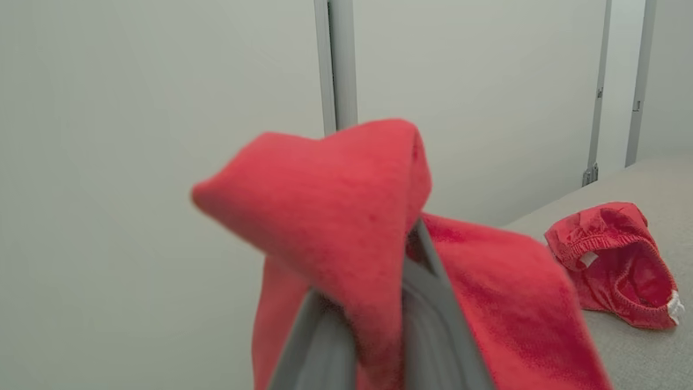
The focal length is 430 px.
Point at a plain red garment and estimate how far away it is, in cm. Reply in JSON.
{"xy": [603, 246], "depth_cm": 45.1}
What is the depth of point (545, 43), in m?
1.175
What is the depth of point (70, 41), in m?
0.480
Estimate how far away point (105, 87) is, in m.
0.513
